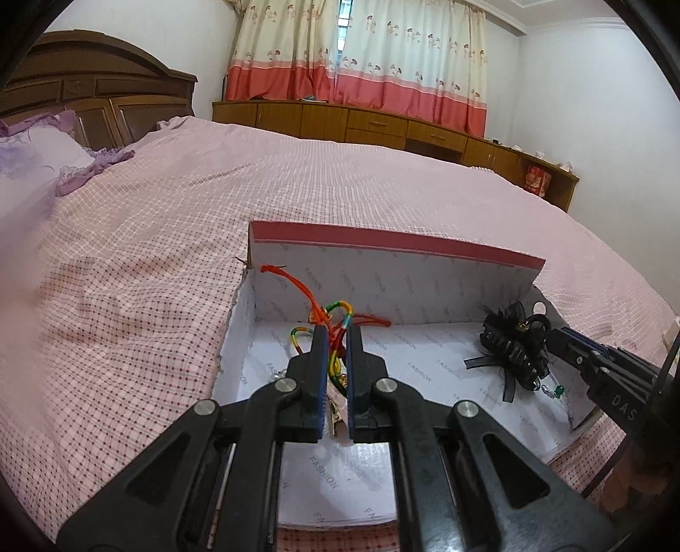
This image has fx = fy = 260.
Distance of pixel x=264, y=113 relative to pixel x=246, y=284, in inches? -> around 83.7 in
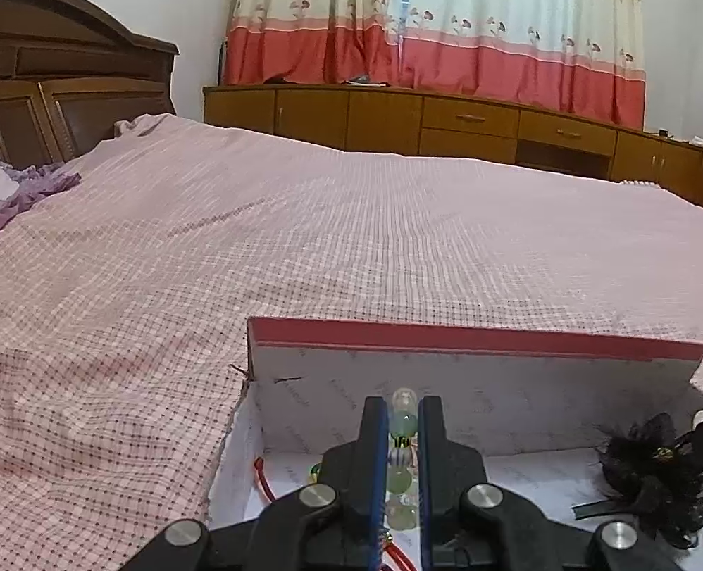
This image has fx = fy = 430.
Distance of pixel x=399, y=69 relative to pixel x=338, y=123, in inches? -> around 22.2 in
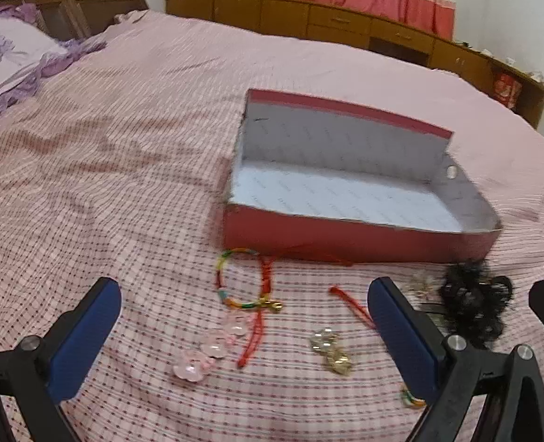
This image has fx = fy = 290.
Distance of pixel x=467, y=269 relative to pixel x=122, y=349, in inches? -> around 10.1 in
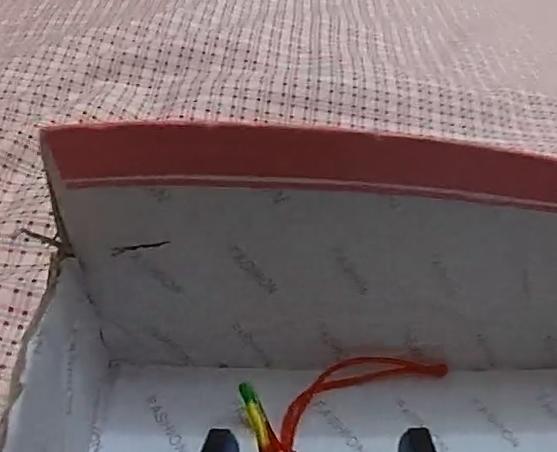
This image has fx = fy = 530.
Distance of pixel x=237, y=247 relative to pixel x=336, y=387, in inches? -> around 2.4 in
